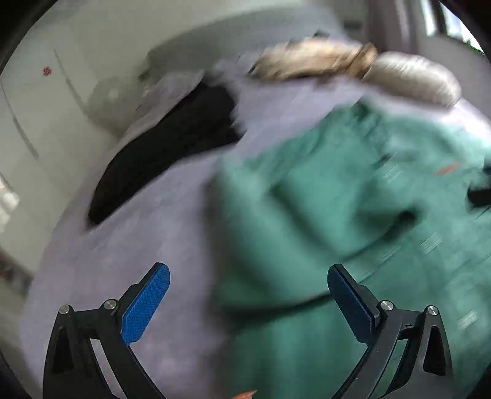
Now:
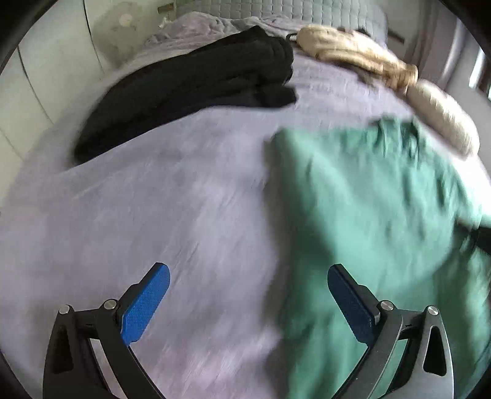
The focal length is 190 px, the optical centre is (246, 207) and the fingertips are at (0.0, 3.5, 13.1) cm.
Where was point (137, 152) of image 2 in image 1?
[130, 210]
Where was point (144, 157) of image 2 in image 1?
[134, 212]
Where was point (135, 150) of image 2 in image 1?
[129, 209]
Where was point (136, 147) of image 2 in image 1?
[129, 206]
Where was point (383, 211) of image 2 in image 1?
[333, 204]
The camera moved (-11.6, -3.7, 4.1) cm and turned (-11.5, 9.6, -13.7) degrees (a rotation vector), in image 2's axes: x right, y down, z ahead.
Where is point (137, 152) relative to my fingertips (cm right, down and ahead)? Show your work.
In image 1: (130, 210)
Lens distortion: too large to triangulate
Depth by eye ≈ 23.7 cm
Right of the camera ≈ -16.0 cm
Down from the camera ≈ -8.1 cm
From the fingertips = (right, down, depth) - fingertips = (-16.0, -8.1, 23.7) - (0.0, 3.5, 13.1) = (-16.0, -11.6, 10.6) cm
Between the fingers? no
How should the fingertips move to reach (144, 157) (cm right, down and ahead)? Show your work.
In image 1: (134, 212)
Lens distortion: too large to triangulate
Depth by eye ≈ 23.3 cm
Right of the camera ≈ -14.3 cm
Down from the camera ≈ -7.1 cm
From the fingertips = (right, down, depth) - fingertips = (-14.3, -7.1, 23.3) - (0.0, 3.5, 13.1) = (-14.3, -10.6, 10.2) cm
Between the fingers? no
